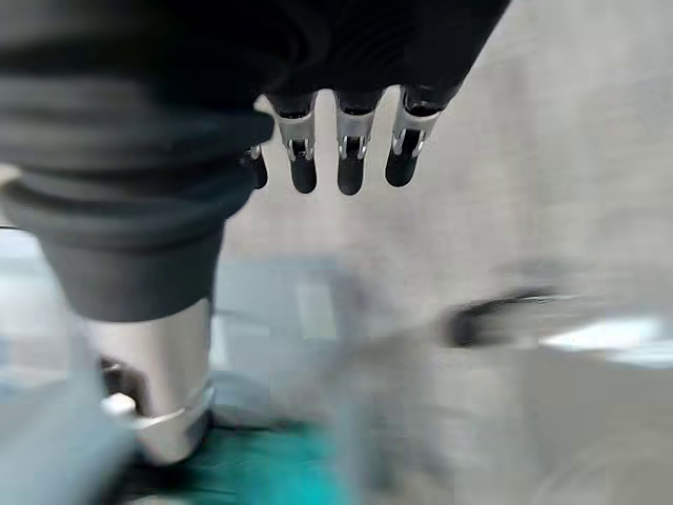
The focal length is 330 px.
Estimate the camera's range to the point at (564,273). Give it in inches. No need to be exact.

20 in

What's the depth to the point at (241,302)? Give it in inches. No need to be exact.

17 in

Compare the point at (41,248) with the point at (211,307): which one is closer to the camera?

the point at (41,248)

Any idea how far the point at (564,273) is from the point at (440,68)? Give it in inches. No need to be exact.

21 in

